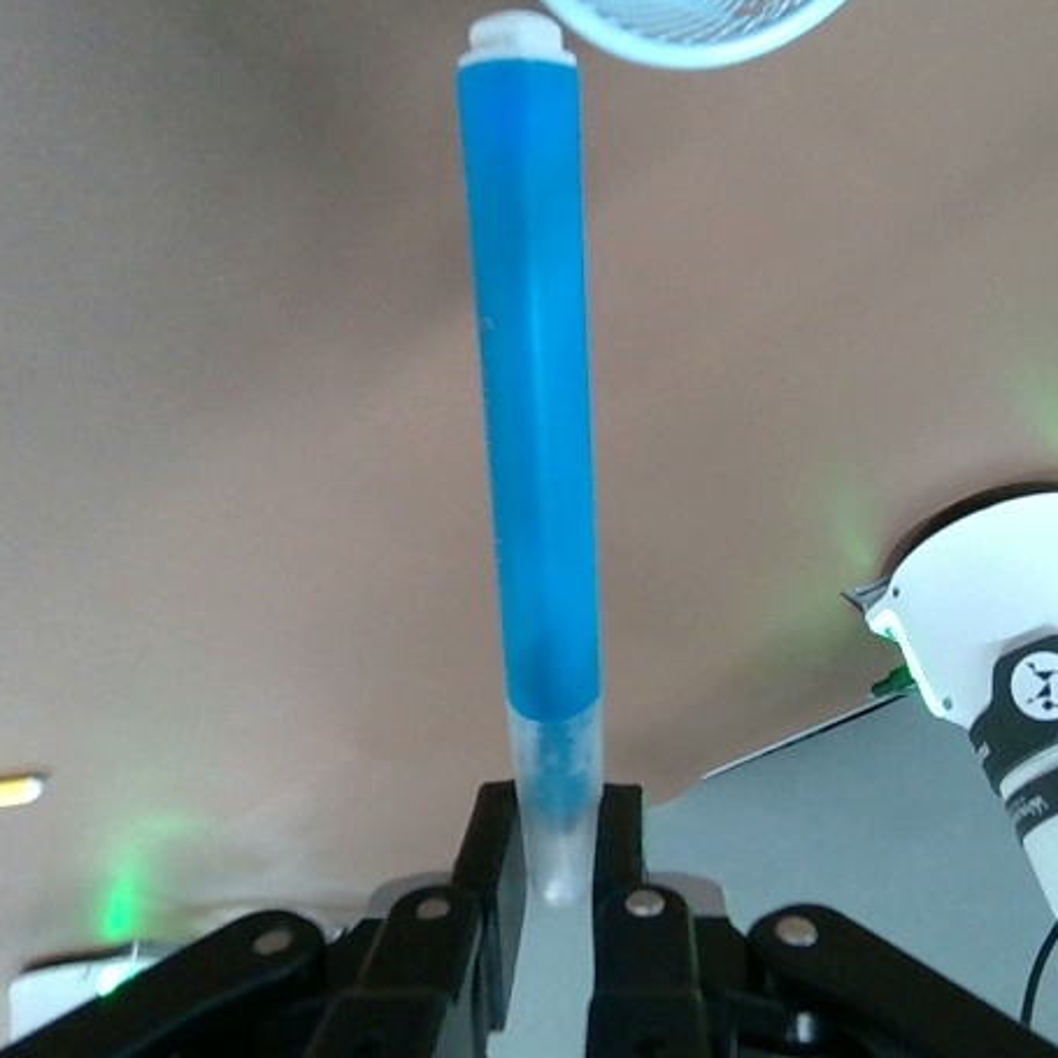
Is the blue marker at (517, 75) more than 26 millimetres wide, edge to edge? no
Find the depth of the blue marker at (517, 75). 10.4 centimetres
